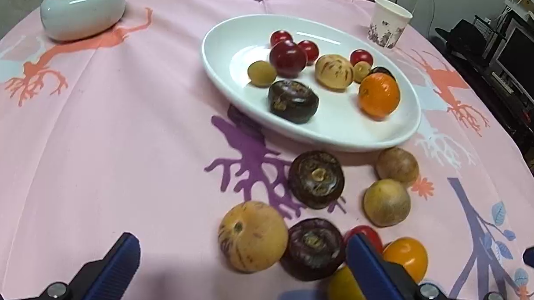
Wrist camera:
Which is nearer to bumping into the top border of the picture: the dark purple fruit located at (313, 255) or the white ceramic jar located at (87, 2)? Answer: the white ceramic jar
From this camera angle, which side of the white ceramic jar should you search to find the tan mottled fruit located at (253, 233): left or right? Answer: right
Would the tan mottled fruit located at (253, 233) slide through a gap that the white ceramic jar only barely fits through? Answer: yes
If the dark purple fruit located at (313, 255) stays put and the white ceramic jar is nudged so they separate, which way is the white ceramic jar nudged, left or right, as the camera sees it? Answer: left
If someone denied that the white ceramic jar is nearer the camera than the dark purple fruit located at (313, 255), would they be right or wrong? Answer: right
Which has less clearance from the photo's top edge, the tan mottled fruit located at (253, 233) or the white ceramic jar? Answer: the white ceramic jar
